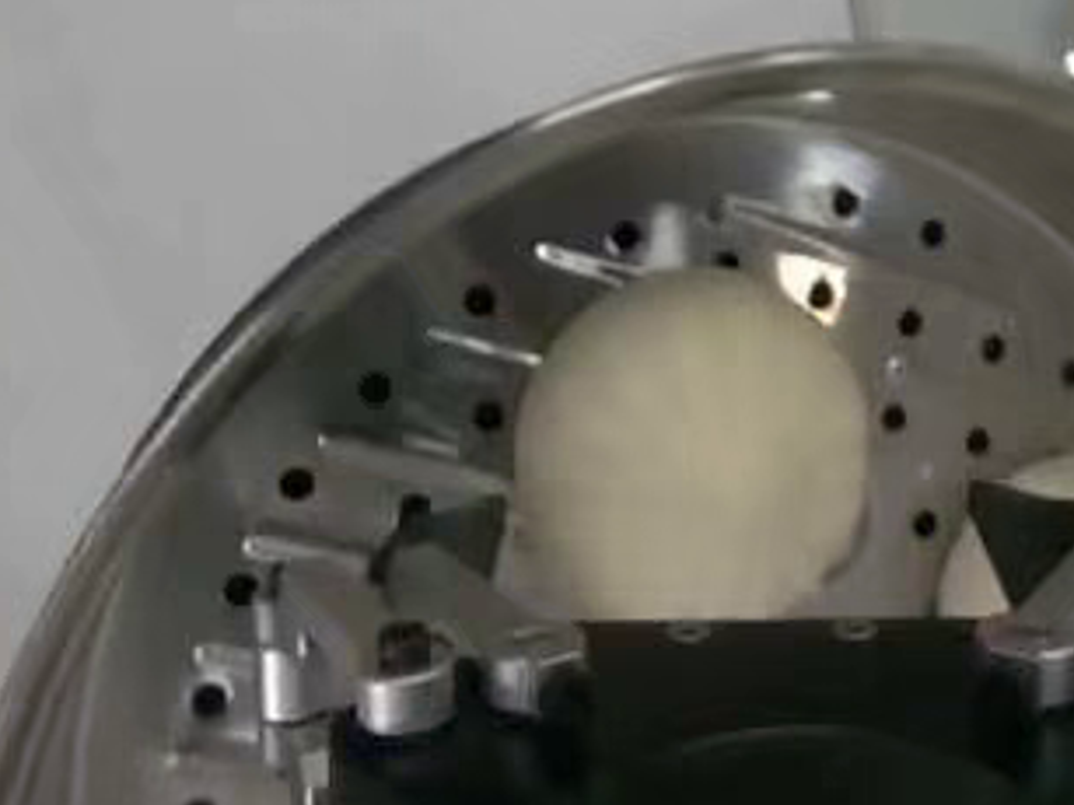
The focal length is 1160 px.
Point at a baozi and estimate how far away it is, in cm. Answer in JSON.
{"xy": [690, 442], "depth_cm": 22.1}
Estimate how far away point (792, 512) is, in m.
0.24
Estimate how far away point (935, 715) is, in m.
0.15
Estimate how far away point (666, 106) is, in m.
0.18
